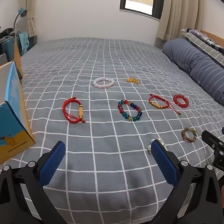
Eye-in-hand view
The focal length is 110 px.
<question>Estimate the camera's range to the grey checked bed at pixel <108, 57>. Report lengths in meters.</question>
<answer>Depth: 0.63 m.</answer>
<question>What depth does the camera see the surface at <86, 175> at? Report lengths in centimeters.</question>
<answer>I'd estimate 15 cm.</answer>
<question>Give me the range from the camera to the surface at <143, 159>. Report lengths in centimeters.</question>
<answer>Maybe 18 cm.</answer>
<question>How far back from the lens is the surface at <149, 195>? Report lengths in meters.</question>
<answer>Around 0.13 m.</answer>
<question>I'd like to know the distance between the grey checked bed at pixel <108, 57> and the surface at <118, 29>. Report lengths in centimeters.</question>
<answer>approx 64 cm</answer>
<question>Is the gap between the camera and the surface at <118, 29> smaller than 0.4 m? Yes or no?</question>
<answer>no</answer>
